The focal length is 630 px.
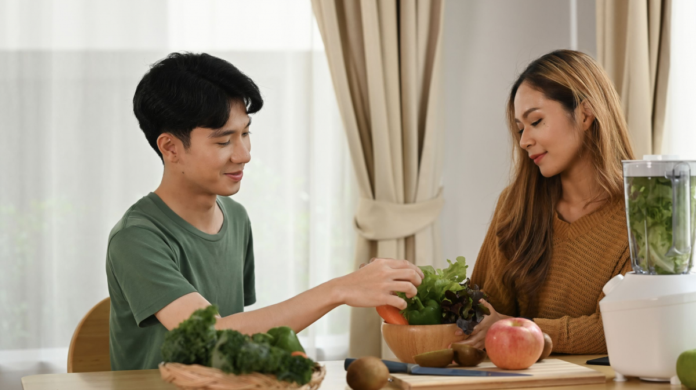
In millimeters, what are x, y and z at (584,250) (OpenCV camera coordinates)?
(634, 147, 1686)

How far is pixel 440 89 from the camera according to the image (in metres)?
2.97

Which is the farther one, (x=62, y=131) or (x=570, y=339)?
(x=62, y=131)

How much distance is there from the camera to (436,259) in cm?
291

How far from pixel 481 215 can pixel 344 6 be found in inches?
46.6

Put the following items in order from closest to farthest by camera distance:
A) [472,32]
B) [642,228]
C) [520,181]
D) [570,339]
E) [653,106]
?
1. [642,228]
2. [570,339]
3. [520,181]
4. [653,106]
5. [472,32]

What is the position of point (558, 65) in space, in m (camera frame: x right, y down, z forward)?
(0.59, -0.36, 1.75)

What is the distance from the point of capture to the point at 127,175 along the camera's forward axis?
276cm

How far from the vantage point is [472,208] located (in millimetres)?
3070

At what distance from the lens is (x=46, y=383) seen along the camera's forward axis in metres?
1.33

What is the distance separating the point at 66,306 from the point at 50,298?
0.08 meters

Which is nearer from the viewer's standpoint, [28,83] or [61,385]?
[61,385]

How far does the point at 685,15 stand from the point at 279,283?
200cm

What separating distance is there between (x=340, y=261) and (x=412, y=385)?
5.93 feet

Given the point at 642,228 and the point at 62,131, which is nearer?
the point at 642,228

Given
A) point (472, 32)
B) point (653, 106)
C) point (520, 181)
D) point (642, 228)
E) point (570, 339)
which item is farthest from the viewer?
point (472, 32)

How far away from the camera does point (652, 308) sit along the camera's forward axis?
1138 millimetres

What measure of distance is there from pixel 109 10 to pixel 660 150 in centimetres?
237

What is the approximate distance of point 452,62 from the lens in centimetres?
306

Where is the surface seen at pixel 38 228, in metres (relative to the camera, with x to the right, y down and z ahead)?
(-1.33, 0.14, 2.71)

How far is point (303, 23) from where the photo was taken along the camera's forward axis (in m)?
2.87

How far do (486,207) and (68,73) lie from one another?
2.00 m

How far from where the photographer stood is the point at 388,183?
2.84 meters
